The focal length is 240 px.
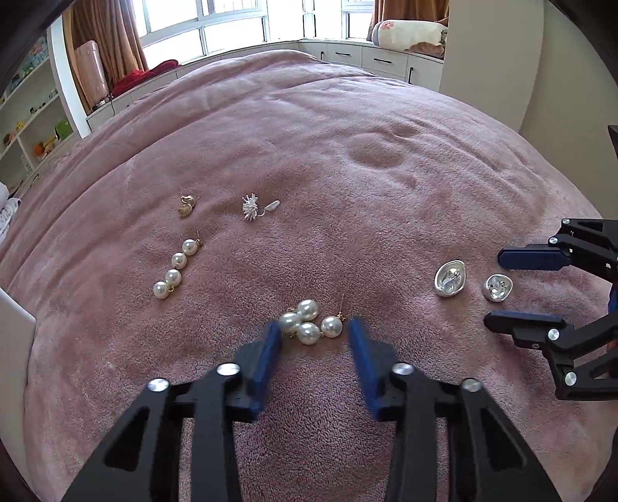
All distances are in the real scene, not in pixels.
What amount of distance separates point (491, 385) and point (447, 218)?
0.12 metres

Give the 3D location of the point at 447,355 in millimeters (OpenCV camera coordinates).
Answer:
(73, 48, 105)

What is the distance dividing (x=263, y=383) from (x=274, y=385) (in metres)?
0.03

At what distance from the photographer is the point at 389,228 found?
15.2 cm

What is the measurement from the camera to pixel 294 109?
288mm

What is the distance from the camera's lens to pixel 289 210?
16.8 cm

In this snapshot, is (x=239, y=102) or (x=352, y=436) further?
(x=239, y=102)

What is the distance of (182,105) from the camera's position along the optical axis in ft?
1.11

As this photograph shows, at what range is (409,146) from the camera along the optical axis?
0.685 ft

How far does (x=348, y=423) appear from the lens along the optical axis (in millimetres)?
92

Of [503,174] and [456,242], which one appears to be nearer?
[456,242]

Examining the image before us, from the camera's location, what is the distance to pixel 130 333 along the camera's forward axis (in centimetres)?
11.7

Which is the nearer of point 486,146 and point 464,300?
point 464,300

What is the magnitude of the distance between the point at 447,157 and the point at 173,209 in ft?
0.88

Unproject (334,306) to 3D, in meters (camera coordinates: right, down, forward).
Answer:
(0.012, 0.021, 0.125)

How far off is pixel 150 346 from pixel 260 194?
0.14 m

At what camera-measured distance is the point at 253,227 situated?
16.2 cm

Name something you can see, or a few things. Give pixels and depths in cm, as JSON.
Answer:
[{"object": "straight pearl earring", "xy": [175, 268], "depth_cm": 14.5}, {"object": "pink blanket", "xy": [347, 162], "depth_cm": 20.0}, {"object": "dent", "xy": [372, 154], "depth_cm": 20.6}, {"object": "spiky silver earring", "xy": [255, 207], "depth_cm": 16.9}, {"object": "bunched pearl earring", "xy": [308, 326], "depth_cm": 11.6}, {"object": "gold earring", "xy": [187, 205], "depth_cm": 17.9}]
